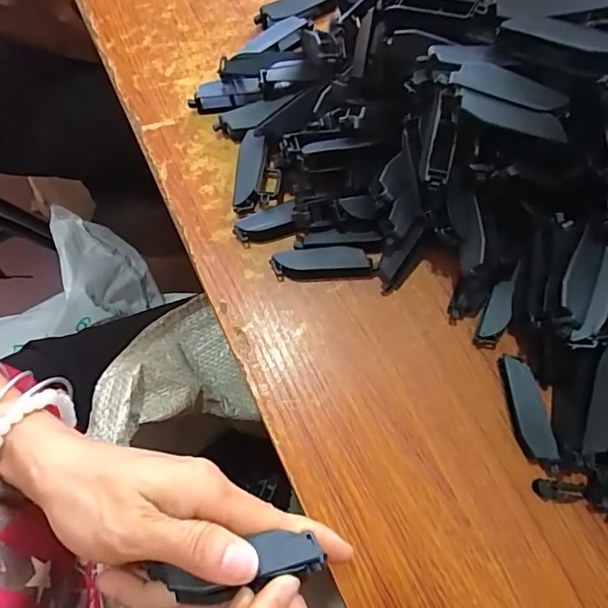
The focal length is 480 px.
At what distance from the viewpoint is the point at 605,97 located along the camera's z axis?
25.8cm

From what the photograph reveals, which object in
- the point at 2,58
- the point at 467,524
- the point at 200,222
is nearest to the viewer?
the point at 467,524

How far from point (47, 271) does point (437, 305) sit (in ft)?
2.703

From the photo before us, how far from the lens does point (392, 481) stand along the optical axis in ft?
1.036

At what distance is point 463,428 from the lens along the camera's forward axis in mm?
327

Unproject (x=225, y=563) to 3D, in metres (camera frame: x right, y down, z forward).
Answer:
(-0.032, 0.107, 0.201)

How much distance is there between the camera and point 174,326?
1.482 ft

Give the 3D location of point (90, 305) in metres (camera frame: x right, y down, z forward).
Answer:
(-0.263, 0.002, 0.592)

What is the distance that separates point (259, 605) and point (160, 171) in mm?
305

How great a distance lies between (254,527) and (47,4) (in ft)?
1.829

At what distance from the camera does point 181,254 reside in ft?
3.094

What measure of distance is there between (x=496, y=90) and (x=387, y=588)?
1.002 feet

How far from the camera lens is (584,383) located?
0.284m

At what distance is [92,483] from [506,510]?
0.250 meters

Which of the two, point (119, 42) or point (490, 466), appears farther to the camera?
point (119, 42)

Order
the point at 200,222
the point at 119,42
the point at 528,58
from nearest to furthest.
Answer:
1. the point at 528,58
2. the point at 200,222
3. the point at 119,42

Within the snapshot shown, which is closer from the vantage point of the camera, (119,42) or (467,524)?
(467,524)

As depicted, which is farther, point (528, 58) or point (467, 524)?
point (467, 524)

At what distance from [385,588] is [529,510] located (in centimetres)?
10.4

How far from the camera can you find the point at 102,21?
418 millimetres

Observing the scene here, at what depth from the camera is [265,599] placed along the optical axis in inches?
7.81

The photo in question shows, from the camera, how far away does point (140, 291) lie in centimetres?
68.8

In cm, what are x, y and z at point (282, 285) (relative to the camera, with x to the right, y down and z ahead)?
(-1.6, -1.4, 35.4)
